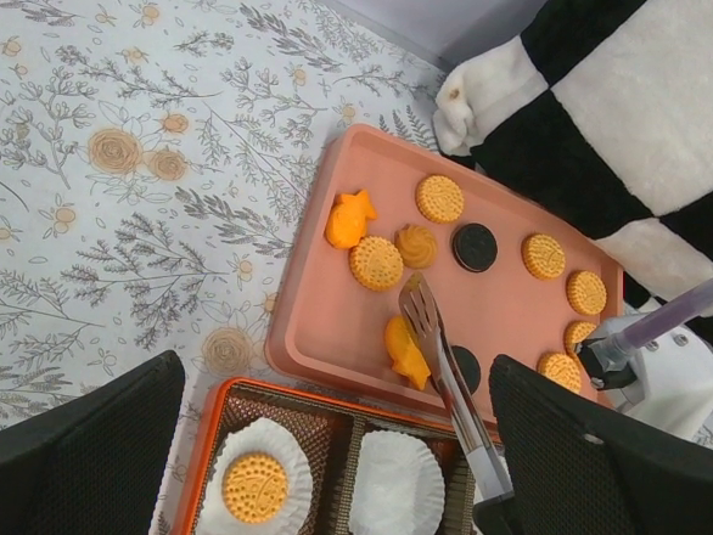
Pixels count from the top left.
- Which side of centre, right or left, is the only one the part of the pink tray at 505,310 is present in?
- right
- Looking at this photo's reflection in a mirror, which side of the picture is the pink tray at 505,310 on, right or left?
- left
